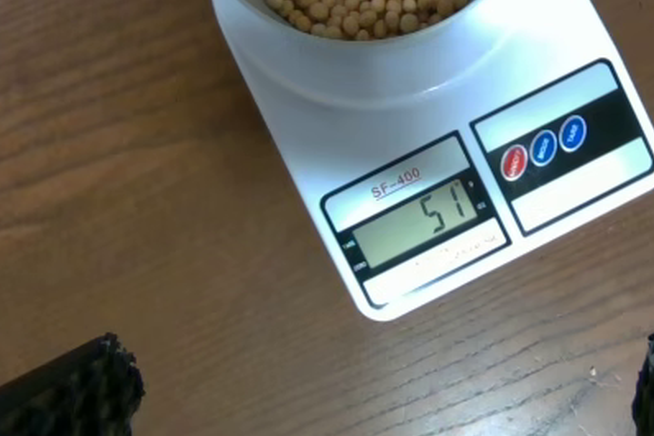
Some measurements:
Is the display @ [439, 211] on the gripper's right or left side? right
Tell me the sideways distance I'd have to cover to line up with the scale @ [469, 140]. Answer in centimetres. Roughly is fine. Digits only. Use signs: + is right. +3
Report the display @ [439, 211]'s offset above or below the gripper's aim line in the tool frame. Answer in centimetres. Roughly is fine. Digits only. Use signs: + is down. +4
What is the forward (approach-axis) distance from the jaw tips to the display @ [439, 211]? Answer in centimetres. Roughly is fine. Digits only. 13
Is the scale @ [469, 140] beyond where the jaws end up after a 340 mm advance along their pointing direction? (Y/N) N.
